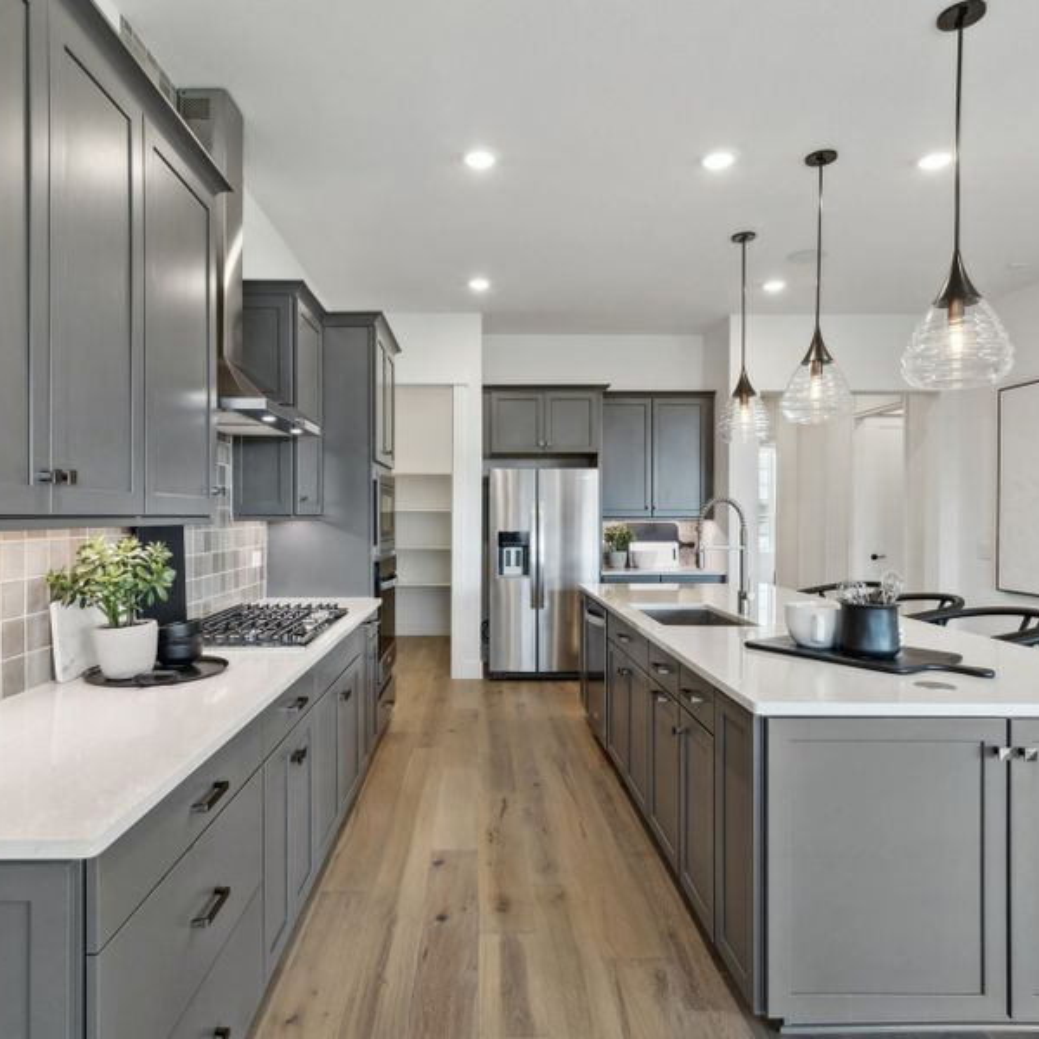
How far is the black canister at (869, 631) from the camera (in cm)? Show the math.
Opposite edges: (837, 630), (900, 630)
True span ≈ 18.8 cm
Span in the image = 900 − 837 = 63 px
Focal length ≈ 700 px
Depth = focal length × true span ÷ span in the image = 700 × 18.8 ÷ 63 = 208.9 cm
